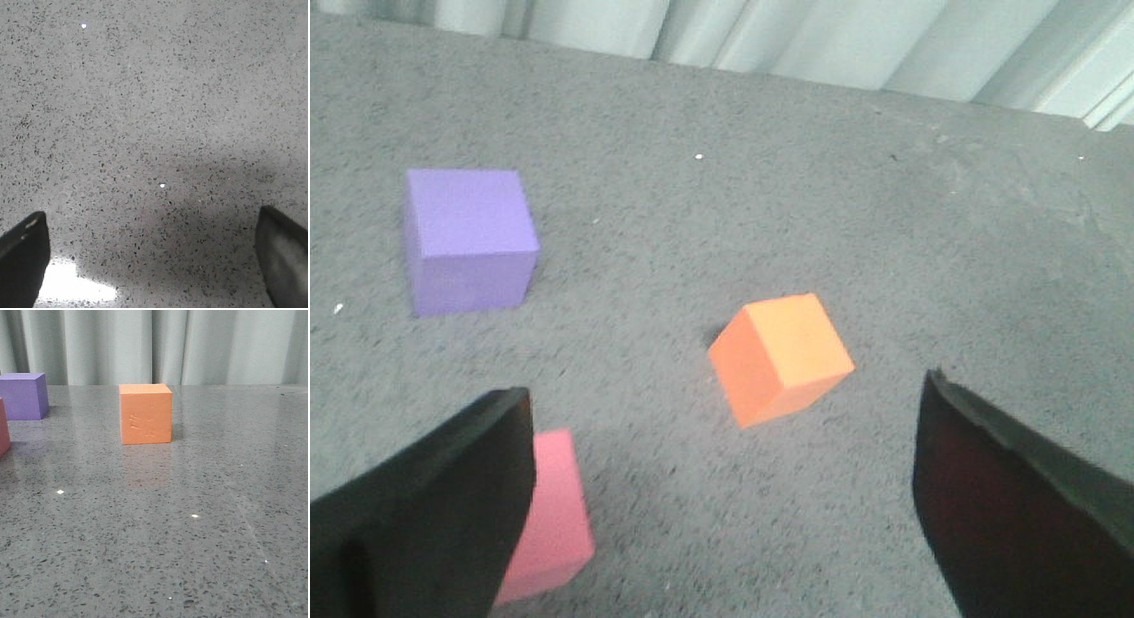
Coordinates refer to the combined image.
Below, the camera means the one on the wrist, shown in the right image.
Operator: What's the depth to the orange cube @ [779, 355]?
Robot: roughly 0.381 m
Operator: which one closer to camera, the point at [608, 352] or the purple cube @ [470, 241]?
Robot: the purple cube @ [470, 241]
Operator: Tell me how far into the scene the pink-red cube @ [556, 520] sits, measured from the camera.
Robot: roughly 0.282 m
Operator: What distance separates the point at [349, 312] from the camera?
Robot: roughly 0.356 m
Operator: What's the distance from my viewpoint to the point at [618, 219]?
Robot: roughly 0.477 m
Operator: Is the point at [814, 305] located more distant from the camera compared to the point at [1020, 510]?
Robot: yes
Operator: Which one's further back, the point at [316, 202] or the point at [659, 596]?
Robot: the point at [316, 202]
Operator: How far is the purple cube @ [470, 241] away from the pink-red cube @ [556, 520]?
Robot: roughly 0.156 m
